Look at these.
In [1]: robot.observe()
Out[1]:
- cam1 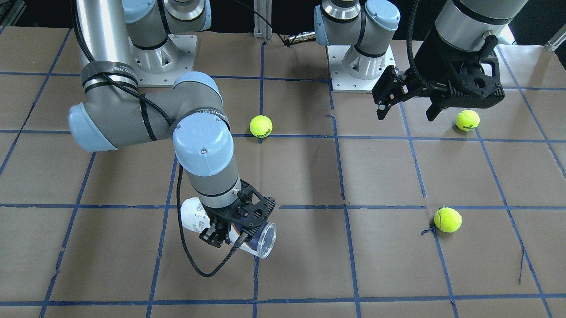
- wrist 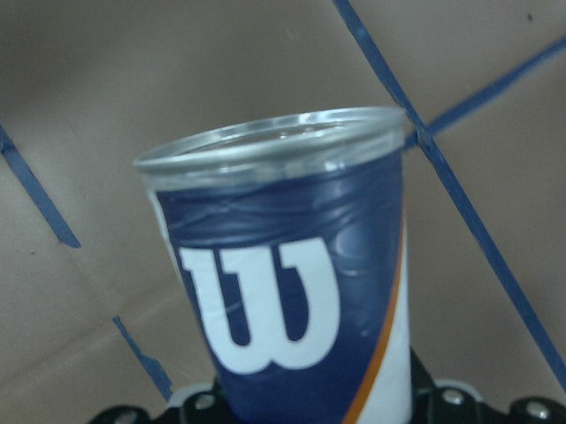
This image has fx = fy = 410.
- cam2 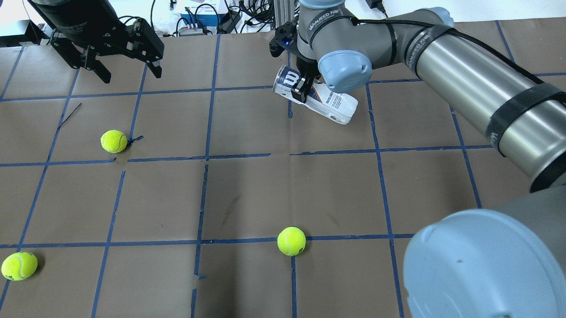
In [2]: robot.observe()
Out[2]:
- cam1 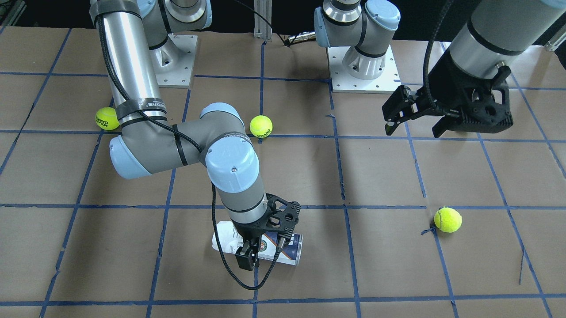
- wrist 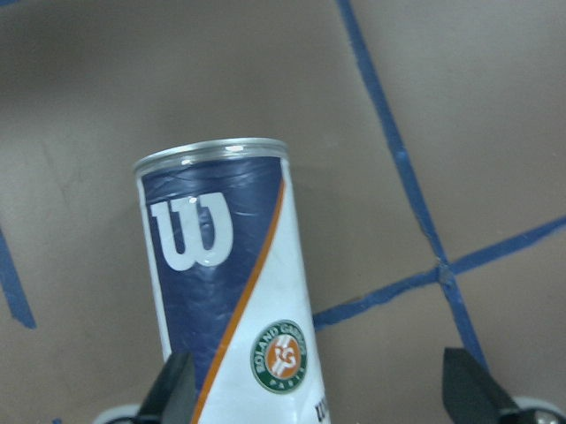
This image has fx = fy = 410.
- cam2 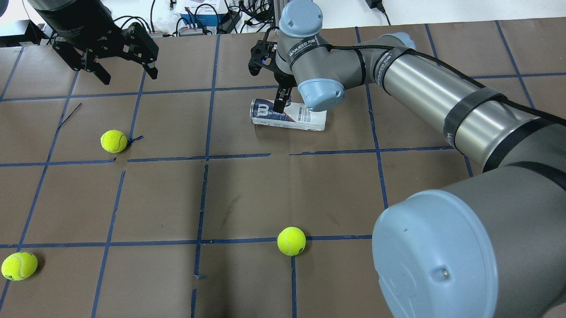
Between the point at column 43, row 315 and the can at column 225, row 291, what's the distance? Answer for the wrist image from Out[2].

about 5.0 inches

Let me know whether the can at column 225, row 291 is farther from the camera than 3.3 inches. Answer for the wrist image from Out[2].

yes

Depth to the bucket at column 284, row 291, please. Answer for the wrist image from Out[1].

about 4.4 inches

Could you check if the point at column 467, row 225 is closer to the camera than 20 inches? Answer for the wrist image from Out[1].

yes

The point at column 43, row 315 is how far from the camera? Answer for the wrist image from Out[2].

about 9.0 inches

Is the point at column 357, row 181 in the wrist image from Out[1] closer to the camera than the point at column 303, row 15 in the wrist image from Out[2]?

yes

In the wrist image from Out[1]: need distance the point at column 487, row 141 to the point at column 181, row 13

about 8.8 inches

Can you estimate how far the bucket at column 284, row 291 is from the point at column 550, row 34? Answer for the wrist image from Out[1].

about 11.3 inches

